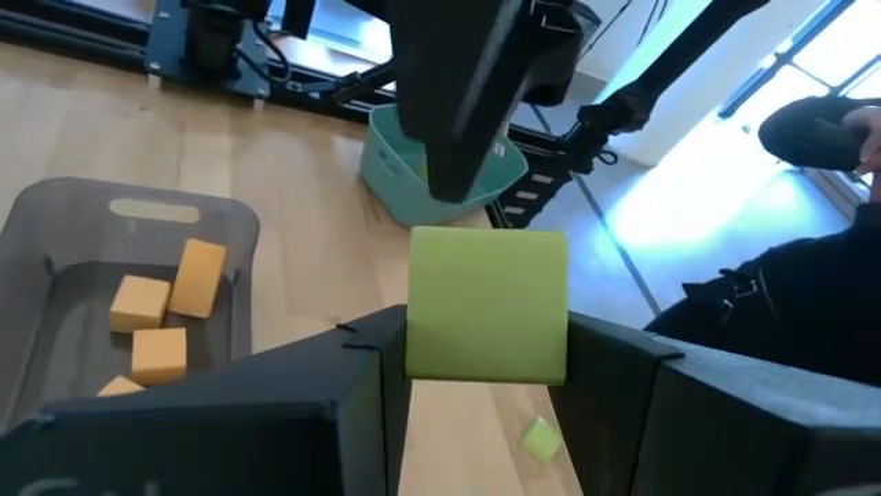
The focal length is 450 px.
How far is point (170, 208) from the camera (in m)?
0.34
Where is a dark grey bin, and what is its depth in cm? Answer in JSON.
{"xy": [83, 236], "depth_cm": 33.2}
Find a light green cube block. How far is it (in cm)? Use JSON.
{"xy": [487, 303], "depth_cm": 9.8}
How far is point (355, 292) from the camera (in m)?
0.46
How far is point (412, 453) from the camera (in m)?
0.38
